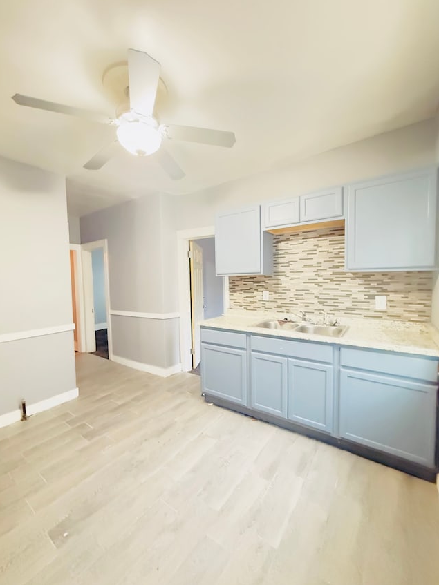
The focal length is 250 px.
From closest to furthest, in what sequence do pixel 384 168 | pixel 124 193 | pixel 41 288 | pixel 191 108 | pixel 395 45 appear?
pixel 395 45
pixel 191 108
pixel 384 168
pixel 41 288
pixel 124 193

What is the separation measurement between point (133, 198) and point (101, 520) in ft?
11.7

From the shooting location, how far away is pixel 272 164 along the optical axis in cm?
271

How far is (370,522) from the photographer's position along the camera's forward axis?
140cm

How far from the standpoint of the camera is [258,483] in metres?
1.68

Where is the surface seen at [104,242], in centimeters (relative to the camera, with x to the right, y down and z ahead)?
(-193, -85, 417)

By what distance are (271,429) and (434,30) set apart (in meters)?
2.84

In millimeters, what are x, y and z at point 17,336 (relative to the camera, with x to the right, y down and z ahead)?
(-2005, 432, 2458)

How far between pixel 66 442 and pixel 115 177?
2739 mm

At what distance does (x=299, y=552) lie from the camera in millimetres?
1251

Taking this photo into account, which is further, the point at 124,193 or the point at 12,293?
the point at 124,193

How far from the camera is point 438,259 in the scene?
183cm

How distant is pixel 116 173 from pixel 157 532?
3.11m

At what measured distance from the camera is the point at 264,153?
2.46m

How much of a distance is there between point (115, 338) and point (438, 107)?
15.2 ft

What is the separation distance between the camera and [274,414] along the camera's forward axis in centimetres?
227

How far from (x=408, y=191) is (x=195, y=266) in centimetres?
275

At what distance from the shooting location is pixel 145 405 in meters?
2.74

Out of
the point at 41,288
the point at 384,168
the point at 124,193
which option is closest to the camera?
the point at 384,168

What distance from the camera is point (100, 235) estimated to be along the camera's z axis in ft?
13.9

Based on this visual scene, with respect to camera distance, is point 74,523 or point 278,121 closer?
point 74,523

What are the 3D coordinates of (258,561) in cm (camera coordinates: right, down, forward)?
(19, 132, 122)

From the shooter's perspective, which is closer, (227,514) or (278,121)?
(227,514)
